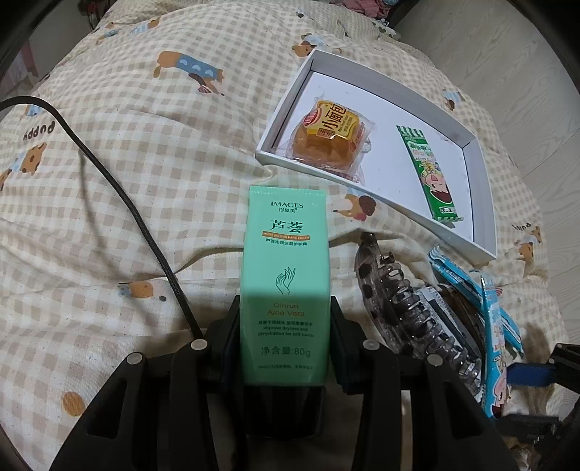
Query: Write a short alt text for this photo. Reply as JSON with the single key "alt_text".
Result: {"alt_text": "A black gripper around a mint-green package on a checked, animal-print cloth, with a white tray of packaged snacks behind it."}
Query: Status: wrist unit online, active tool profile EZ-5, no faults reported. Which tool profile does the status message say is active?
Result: EZ-5
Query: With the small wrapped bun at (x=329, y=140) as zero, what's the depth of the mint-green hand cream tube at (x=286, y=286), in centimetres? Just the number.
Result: -4.8
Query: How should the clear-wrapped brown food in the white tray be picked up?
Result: Gently, without squashing it
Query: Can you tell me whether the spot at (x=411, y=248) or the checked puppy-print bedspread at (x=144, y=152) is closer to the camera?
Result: checked puppy-print bedspread at (x=144, y=152)
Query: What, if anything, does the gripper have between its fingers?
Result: It has a mint-green aloe vera package between its black fingers.
